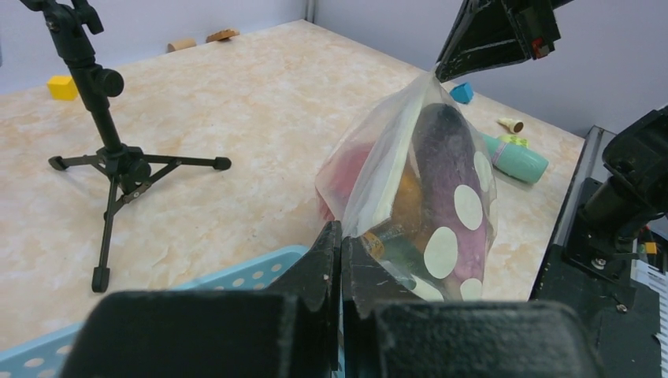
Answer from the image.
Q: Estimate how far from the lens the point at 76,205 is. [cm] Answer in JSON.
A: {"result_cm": 35.9}
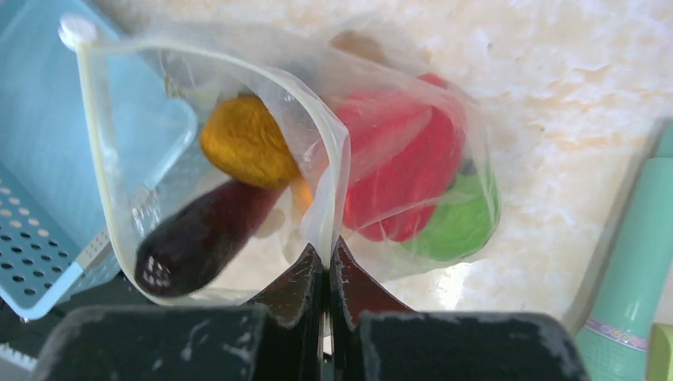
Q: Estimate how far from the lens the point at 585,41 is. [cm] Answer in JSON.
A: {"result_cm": 28.2}
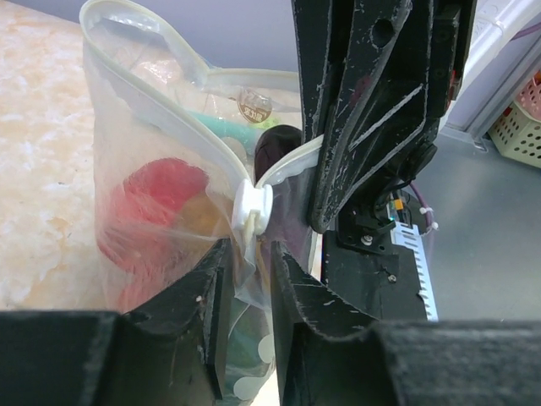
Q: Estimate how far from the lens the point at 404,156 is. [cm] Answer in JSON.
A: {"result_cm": 40.0}
